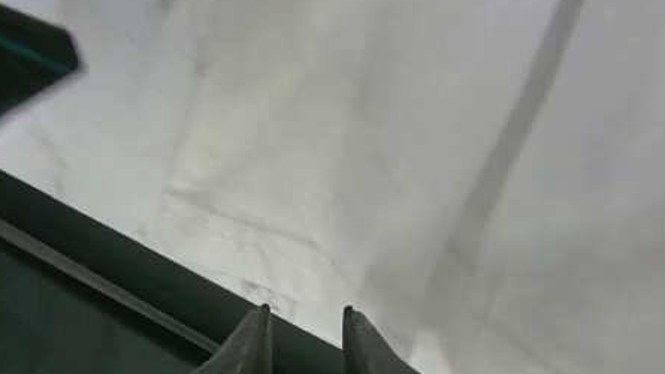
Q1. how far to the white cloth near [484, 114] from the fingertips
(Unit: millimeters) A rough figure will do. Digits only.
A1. 82

